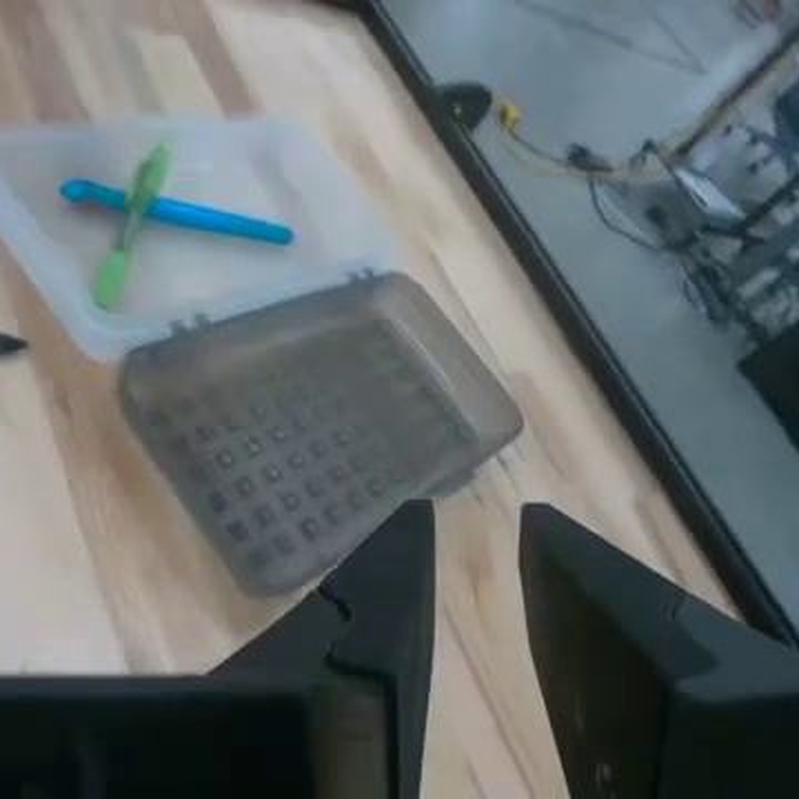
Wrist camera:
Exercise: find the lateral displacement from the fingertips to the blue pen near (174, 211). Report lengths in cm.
Left: 14.8 cm

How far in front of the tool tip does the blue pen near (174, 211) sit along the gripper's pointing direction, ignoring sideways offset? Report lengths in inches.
About 13.0 in

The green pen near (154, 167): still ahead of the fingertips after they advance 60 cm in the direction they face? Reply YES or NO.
NO

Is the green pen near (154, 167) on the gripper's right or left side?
Left

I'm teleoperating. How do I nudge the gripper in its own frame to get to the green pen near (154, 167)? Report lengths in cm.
Left: 15.9 cm, up: 3.8 cm, forward: 33.6 cm

